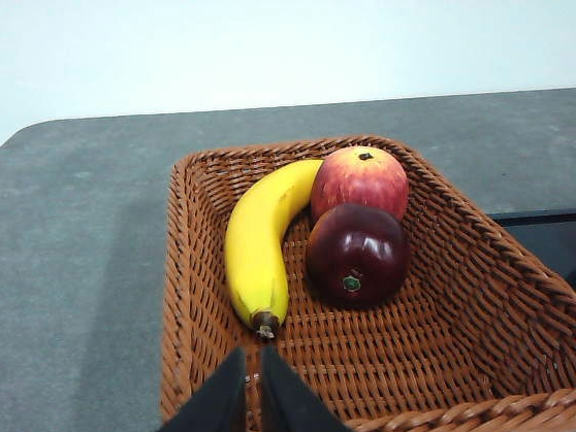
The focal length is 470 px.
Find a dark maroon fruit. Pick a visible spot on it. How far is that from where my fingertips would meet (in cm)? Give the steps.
Where the fingertips would meet: at (257, 360), depth ≈ 12.3 cm
Dark maroon fruit: at (359, 250), depth ≈ 27.0 cm
Forward = object depth − fingertip depth = 27.0 − 12.3 = 14.7 cm
Right of the fingertips ≈ 6.0 cm
Down from the fingertips ≈ -2.9 cm
Distance = √(forward² + right² + down²) = √(14.7² + 6.0² + (-2.9)²) = 16.1 cm
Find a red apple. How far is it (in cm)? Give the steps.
Pixel: (365, 175)
Edge pixels: (313, 185), (407, 182)
Size in the image = √((407 − 313)² + (185 − 182)²) = 94 px
Physical size ≈ 6.5 cm
Depth = focal length × physical size ÷ size in the image = 470 × 6.5 ÷ 94 = 32.5 cm
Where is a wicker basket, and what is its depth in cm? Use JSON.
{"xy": [457, 368], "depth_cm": 25.3}
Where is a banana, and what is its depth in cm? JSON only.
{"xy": [262, 213], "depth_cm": 32.3}
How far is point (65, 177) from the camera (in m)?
0.512
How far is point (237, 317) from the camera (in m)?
0.287
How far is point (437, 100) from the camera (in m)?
0.691
